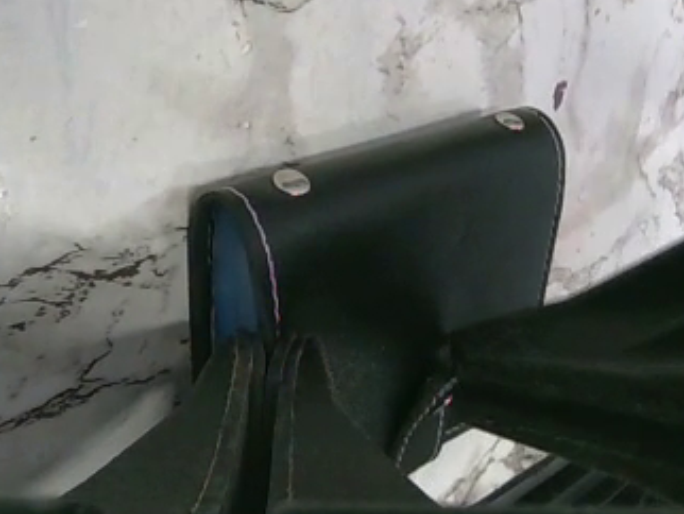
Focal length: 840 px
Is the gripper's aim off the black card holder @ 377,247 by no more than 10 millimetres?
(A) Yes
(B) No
(B)
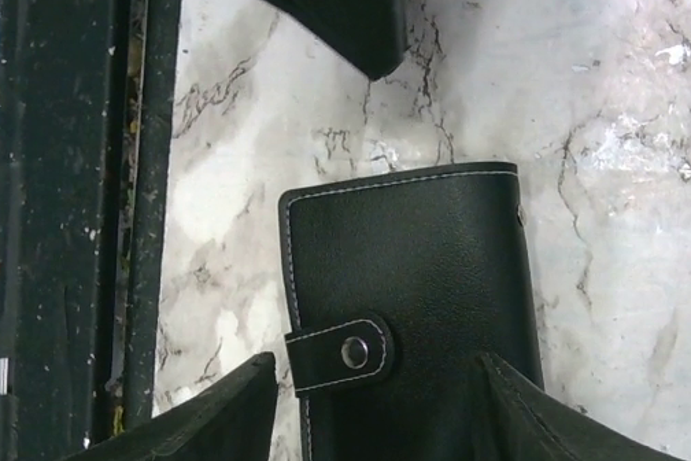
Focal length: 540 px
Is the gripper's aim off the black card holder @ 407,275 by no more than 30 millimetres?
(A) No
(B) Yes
(B)
